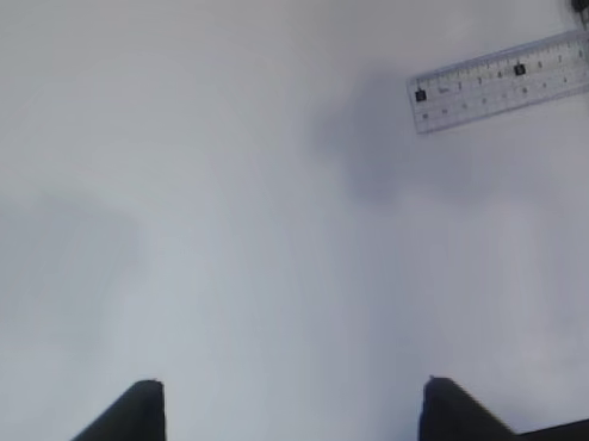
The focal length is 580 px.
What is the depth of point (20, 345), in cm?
30.8
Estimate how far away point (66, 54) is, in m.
0.304
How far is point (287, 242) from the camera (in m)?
0.306
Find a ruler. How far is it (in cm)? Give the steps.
Position in the image: (552, 68)
Edge pixels: (532, 43), (548, 101)
Size in the image = √((548 − 532)² + (101 − 43)²) = 60 px
True size ≈ 3.0 cm
Distance from the camera = focal length × true size ÷ size in the image = 580 × 3.0 ÷ 60 = 29.0 cm
